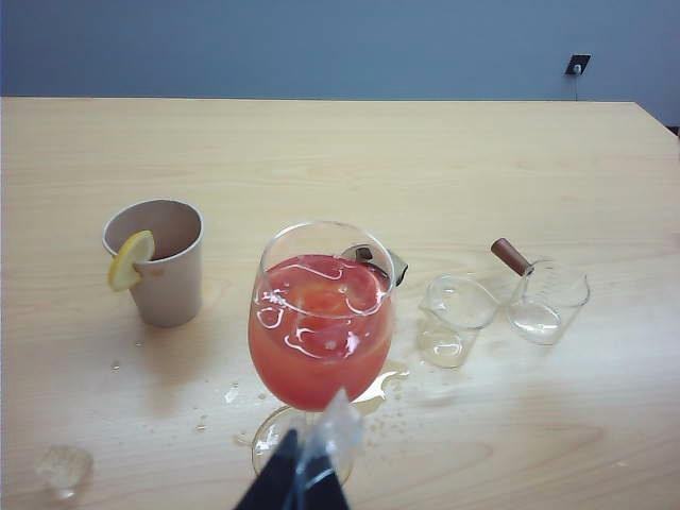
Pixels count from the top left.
**Question:** Advance the TCP 120 mm along its approach direction: would it remain short of the cup located at x=166, y=296?
**Answer:** Yes.

**Question:** Must the jaws be moved left so they line up with the cup located at x=166, y=296?
**Answer:** Yes.

